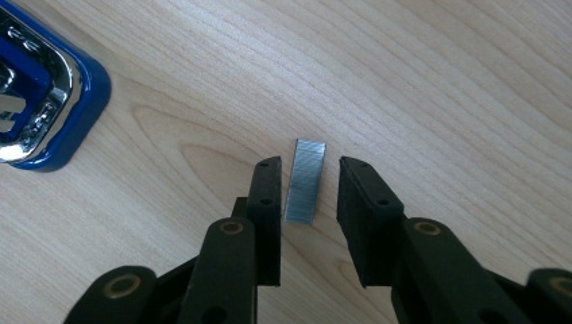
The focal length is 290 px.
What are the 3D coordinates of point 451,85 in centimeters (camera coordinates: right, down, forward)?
(7.2, -3.3, 12.7)

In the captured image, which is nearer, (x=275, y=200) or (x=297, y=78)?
(x=275, y=200)

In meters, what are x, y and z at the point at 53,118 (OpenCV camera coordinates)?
(-0.093, -0.017, 0.116)

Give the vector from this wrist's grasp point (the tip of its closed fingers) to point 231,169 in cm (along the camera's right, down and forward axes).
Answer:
(-3.3, -0.3, 2.0)

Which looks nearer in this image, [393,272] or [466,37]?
[393,272]

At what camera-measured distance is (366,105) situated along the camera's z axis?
0.422 ft

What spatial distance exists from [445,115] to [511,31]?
45mm

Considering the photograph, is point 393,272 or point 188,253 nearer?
point 393,272

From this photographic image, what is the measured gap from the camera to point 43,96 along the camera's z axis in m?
0.11

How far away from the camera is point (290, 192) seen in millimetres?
124

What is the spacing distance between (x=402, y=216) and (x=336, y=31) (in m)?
0.09

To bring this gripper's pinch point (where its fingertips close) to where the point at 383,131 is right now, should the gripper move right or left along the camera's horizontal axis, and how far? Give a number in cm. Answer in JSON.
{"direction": "right", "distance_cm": 3.4}

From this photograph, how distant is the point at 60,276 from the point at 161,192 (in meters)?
0.06

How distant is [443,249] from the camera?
0.06m

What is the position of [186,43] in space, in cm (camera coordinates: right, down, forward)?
(-4.4, -5.2, 12.9)

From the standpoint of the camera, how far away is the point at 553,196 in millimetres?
129

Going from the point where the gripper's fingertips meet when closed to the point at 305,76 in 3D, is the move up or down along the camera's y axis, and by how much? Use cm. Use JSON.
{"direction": "up", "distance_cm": 4.4}

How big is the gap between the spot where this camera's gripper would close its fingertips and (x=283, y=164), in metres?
0.02

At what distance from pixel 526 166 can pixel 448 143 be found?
3.6 cm

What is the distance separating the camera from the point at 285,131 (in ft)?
0.43

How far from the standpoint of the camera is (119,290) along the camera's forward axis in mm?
54

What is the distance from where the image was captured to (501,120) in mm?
127

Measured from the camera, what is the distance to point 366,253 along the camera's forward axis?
0.07m

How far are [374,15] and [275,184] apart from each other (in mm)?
91

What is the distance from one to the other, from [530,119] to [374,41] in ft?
0.25
